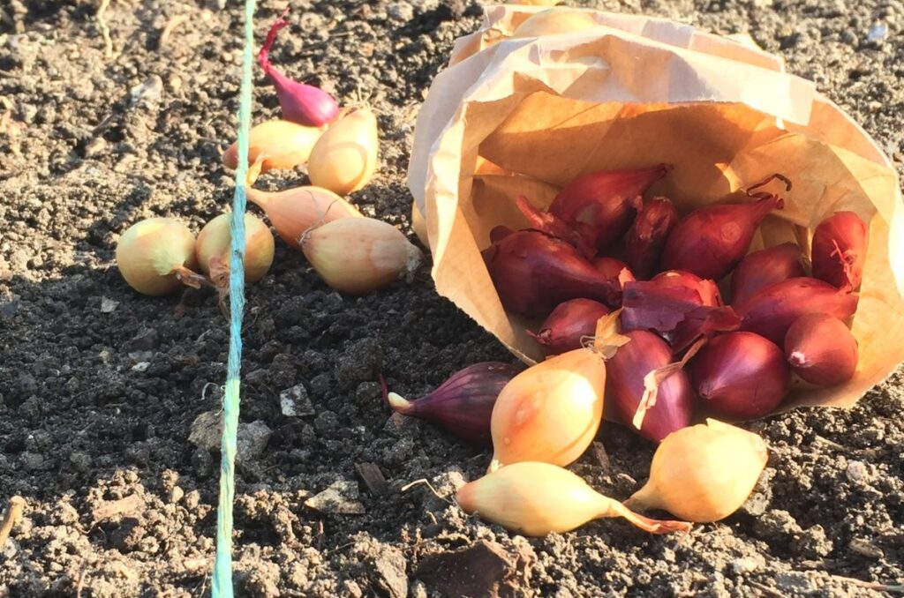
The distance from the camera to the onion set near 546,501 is 32 centimetres.
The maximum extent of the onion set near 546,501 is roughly 5 centimetres.
